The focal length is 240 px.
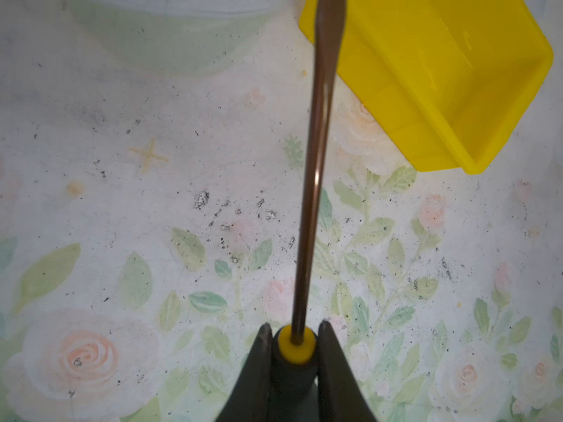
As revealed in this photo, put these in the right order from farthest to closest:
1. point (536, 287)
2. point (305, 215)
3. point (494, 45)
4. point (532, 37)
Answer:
1. point (536, 287)
2. point (494, 45)
3. point (532, 37)
4. point (305, 215)

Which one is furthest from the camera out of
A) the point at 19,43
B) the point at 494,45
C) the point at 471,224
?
the point at 471,224

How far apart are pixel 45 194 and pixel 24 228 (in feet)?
0.096

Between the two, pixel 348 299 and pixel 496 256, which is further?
pixel 496 256

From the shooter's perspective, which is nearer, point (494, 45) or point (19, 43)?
point (19, 43)

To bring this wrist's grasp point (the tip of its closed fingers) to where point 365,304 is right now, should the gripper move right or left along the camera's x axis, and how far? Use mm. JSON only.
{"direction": "right", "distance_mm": 95}

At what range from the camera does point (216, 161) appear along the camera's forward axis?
0.239m

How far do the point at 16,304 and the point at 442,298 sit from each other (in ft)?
1.459

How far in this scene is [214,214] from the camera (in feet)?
0.789

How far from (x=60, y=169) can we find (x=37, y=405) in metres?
0.186

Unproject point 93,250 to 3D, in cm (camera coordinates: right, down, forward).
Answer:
(-16.4, 3.2, 22.0)

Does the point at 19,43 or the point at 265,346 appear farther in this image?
the point at 19,43

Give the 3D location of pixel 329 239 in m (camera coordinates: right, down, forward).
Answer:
(0.056, 0.030, 0.269)

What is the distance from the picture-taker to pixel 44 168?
0.210 metres

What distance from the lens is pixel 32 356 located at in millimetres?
213

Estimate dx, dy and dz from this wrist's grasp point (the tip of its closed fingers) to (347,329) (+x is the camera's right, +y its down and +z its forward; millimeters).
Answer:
(72, 82, 181)

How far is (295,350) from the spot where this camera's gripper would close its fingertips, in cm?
1.9

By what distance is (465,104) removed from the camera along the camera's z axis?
29.6 centimetres

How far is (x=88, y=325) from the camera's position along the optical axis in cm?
22.1

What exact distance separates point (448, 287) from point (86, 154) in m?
0.430

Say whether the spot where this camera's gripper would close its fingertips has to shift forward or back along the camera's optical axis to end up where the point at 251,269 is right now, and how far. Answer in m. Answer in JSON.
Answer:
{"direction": "forward", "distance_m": 0.155}

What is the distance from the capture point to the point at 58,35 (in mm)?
209

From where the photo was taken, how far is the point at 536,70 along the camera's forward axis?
0.778 ft

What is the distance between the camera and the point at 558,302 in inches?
14.15

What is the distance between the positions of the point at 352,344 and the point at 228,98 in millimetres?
290

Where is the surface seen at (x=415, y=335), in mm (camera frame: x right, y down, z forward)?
(174, 150, 299)

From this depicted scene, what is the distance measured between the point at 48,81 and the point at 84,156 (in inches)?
2.47
